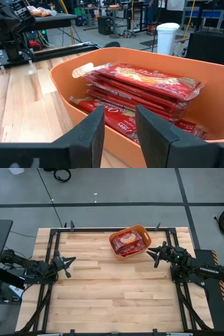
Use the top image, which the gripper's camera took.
How far does the camera sit from the orange basket at pixel (220, 107) (cm)? Digits only. 23.7
Is the separation between point (45, 130) and the camera under 20 cm? Reply YES or NO. NO
Point (144, 59) is it farther from camera than point (182, 131)? Reply YES or NO. YES
point (159, 37) or point (14, 51) nearer to camera point (14, 51)
Depth of point (214, 53) from the viewer (cm)? Digits only. 193.7
Please report the distance between the lens and point (207, 19). Use cm. Digits only. 288.5
